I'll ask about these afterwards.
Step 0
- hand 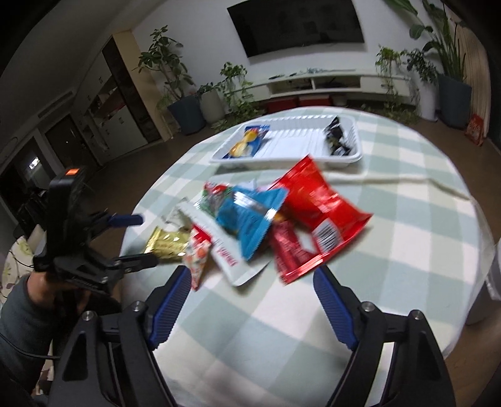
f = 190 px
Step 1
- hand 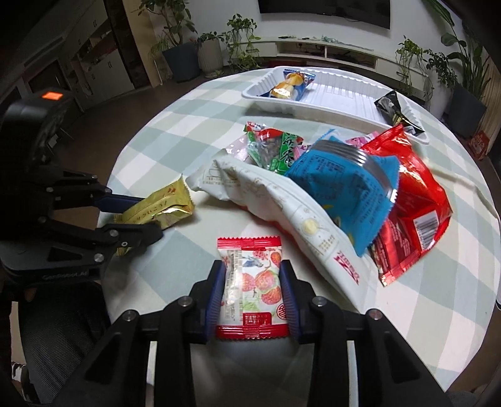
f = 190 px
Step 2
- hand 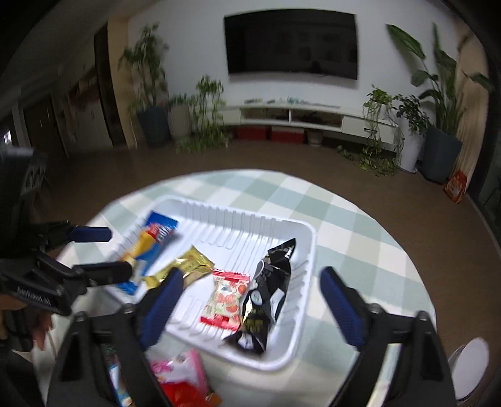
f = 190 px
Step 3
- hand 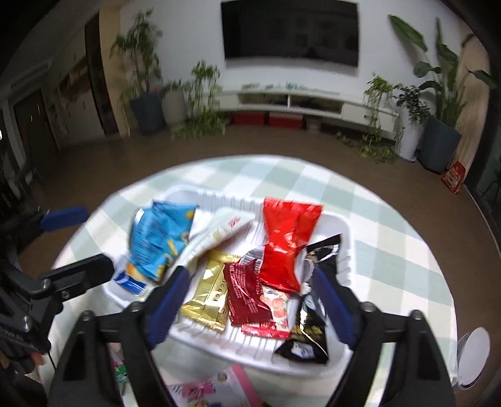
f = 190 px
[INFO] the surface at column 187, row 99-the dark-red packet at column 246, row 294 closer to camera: The dark-red packet at column 246, row 294
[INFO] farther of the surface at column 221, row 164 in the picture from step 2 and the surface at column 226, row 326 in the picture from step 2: The surface at column 221, row 164 in the picture from step 2
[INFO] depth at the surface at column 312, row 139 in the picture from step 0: 1 foot
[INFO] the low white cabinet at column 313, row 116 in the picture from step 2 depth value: 5 feet
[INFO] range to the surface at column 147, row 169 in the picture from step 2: 5 feet
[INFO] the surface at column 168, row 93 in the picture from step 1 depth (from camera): 6 feet
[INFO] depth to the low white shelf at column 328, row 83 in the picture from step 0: 5 feet
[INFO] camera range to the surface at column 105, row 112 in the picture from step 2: 7 feet
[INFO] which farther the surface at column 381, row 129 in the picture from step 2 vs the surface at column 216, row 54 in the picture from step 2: The surface at column 216, row 54 in the picture from step 2
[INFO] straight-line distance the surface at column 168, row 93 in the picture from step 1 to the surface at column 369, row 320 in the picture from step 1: 8 feet
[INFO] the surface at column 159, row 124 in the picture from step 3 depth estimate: 6 feet
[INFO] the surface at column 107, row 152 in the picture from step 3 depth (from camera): 6 feet
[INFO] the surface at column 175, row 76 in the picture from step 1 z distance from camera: 6 feet
